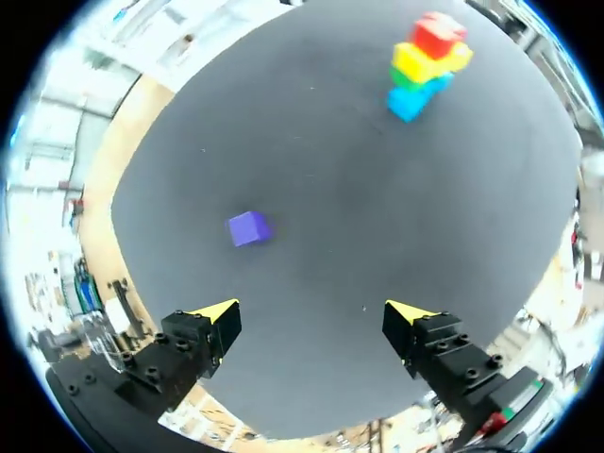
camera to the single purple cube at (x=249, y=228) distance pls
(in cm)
I'd say 19.1 centimeters.
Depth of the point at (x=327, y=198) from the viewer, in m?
It's 0.207 meters away.
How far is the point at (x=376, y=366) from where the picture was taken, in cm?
That's 20.0 centimeters.
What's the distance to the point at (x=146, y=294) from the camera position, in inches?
Estimated at 10.3 inches.
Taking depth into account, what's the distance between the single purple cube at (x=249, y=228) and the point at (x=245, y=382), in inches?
9.9 inches
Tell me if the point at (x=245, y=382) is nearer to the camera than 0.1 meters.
No.
